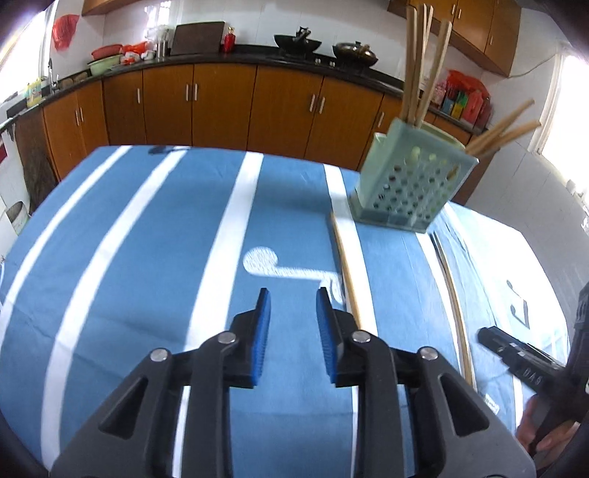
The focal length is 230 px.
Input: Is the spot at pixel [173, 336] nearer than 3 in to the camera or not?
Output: no
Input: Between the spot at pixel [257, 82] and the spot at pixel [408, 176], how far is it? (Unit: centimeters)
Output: 120.1
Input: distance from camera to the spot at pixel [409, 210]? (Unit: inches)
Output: 10.8
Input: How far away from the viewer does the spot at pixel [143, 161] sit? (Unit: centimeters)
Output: 29.4
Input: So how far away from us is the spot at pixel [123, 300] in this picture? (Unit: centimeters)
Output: 15.2
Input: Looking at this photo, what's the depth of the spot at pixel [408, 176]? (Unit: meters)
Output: 0.232
